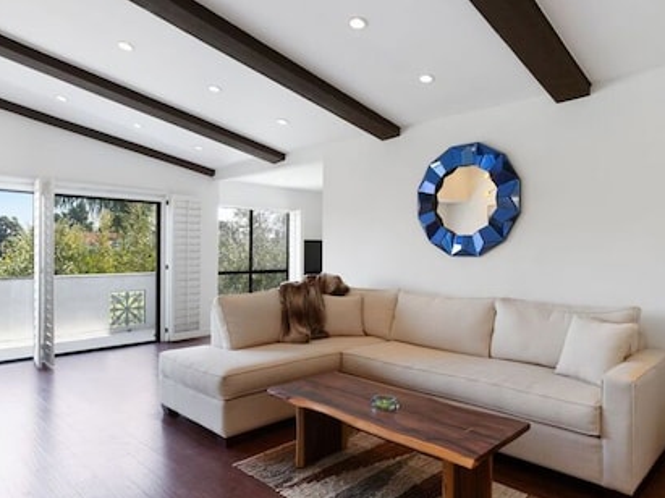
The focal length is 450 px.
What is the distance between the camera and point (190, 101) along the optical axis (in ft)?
14.4

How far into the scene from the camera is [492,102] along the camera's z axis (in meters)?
3.75

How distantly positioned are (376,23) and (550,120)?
1.60m

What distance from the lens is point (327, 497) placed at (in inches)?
90.9

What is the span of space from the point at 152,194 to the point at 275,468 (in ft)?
15.1

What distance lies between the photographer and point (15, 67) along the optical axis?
4.08 metres

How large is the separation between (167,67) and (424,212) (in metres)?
2.54

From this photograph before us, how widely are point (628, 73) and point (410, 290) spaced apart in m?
2.41

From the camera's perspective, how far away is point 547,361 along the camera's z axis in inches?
119

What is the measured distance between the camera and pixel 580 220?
3.33 meters

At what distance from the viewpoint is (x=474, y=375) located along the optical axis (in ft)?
9.32

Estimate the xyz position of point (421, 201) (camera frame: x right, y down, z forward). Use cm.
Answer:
(82, -44, 422)

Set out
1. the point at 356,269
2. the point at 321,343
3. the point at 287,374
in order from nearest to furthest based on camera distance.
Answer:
1. the point at 287,374
2. the point at 321,343
3. the point at 356,269

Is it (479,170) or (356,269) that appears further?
(356,269)

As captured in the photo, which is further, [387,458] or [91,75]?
[91,75]

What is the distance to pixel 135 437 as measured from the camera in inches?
121

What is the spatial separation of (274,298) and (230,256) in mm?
3674

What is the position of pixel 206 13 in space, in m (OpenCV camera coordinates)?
(-0.80, -1.48, 2.87)

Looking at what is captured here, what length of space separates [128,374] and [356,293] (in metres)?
2.52

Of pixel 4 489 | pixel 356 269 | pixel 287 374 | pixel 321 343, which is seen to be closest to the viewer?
pixel 4 489

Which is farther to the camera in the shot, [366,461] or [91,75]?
[91,75]

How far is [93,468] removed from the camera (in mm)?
2626

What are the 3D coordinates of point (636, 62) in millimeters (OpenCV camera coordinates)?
(1960, -1204, 2949)
